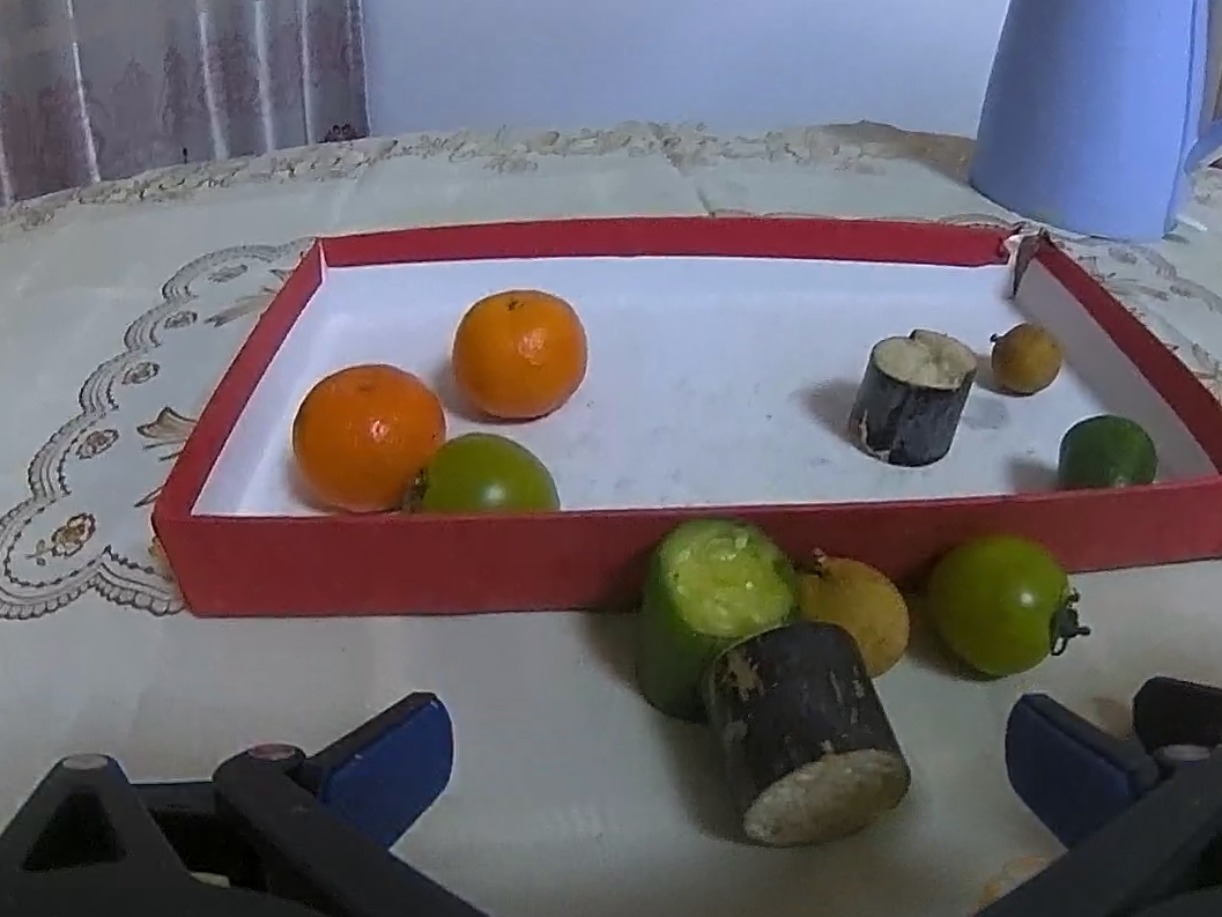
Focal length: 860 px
> In a pixel editor, which arrow, right or left, would you hold to drag a marker placed on the dark cut stump over to the loose green tomato at <999, 605>?
Right
> If this photo were printed on clear film and viewed from the back, would the loose green tomato at <999, 605> be on the left or right of the dark cut stump?
Left
> Of the two upright gridlines in a rule-of-thirds overlay, which one, left or right, is closer to the small yellow fruit at <860, 611>?
Right
